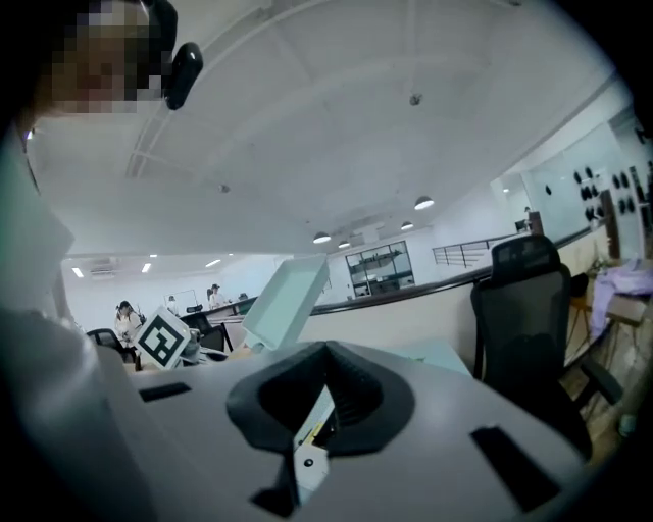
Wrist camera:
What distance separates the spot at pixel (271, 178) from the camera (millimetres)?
Maybe 3100 mm.

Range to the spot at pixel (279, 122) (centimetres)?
The spot at pixel (279, 122) sits about 185.5 cm away.

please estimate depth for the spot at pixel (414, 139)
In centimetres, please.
The camera is 259.8 cm from the spot at pixel (414, 139).

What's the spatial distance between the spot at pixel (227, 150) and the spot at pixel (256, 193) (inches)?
They're about 54.9 in apart.

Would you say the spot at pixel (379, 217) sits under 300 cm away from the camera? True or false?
False

